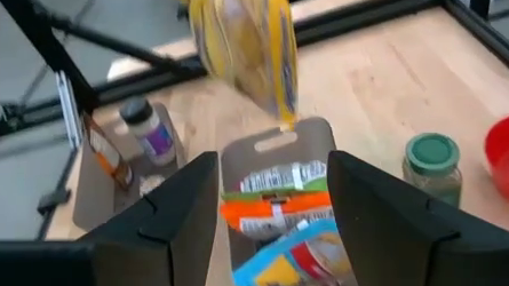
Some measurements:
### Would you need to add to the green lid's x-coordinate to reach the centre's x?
no

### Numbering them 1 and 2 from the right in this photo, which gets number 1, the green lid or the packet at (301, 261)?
the green lid

